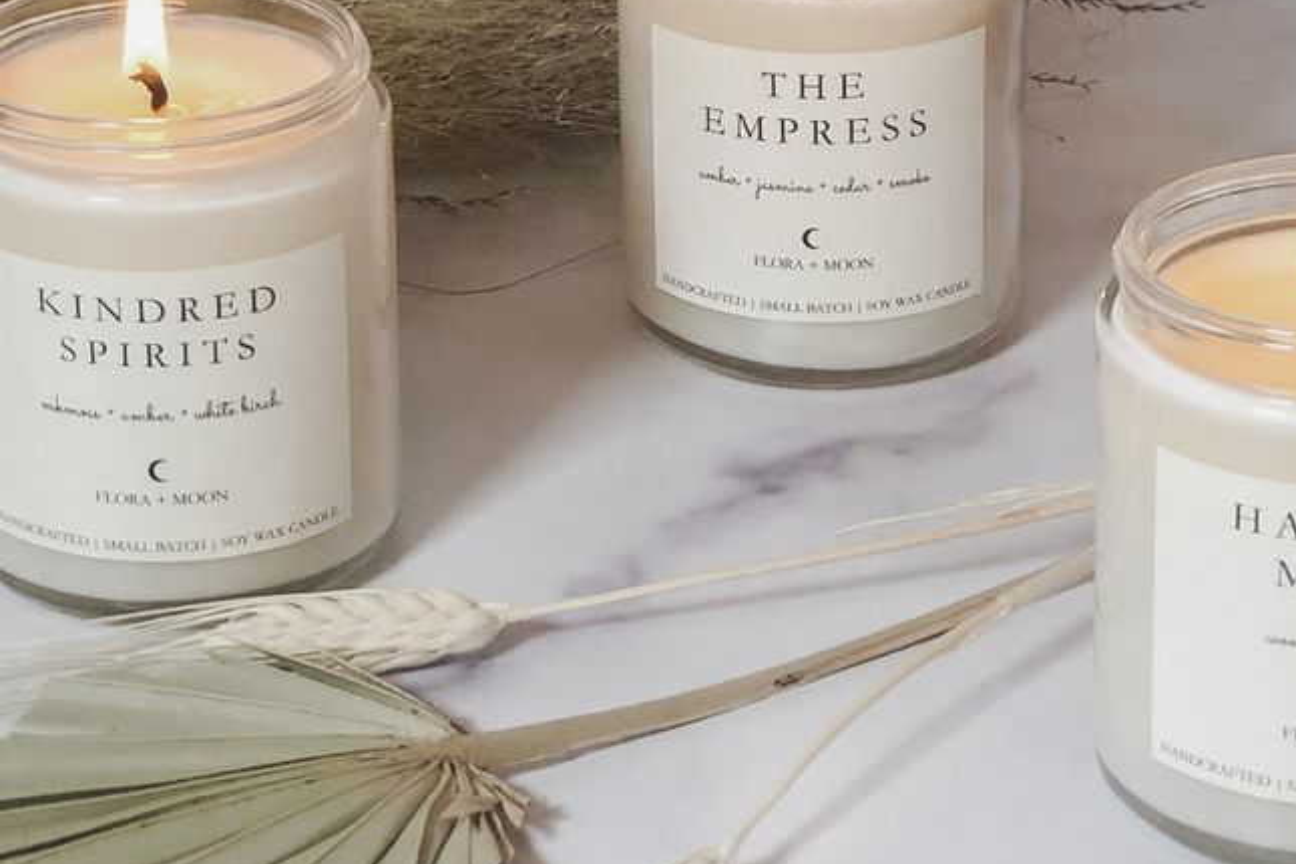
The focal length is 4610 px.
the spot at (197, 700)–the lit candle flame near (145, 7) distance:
126 millimetres
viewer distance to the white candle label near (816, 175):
826 millimetres
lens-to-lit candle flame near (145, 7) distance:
786 millimetres
